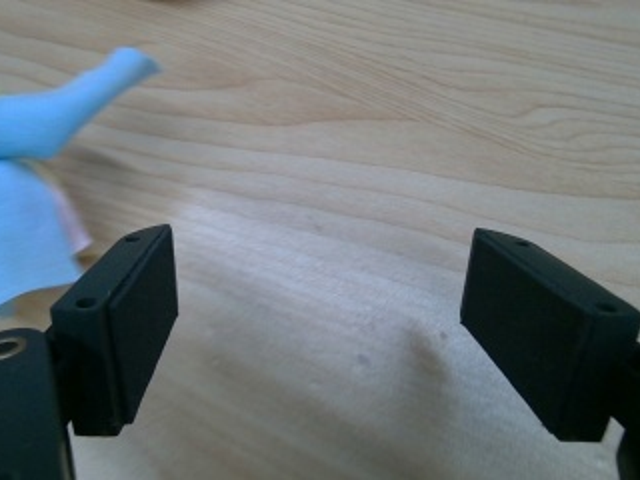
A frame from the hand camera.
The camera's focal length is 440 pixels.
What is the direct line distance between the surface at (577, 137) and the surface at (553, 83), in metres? Around 0.026 m, point to point.
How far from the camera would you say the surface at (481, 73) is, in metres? About 0.168 m from the camera.
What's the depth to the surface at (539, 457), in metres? About 0.106 m.
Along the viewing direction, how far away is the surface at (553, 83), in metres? 0.167 m or so.
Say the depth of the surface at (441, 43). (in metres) Its depth is about 0.175 m.
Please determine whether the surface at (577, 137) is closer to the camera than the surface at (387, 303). No
